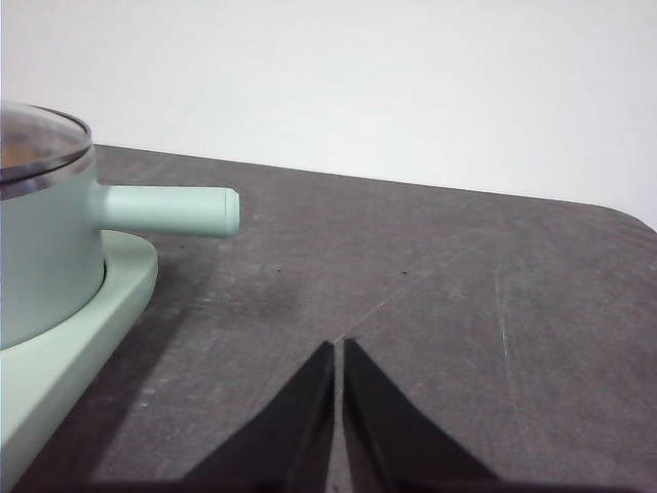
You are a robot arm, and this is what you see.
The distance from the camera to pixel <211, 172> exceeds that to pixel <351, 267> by 20.5 cm.
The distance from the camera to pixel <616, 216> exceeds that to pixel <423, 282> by 25.5 cm.
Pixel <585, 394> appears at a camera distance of 34.5 cm.
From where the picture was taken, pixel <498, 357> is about 37.1 cm away.
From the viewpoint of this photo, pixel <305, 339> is 36.4 cm away.
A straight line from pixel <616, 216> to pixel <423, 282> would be 43.8 cm long.
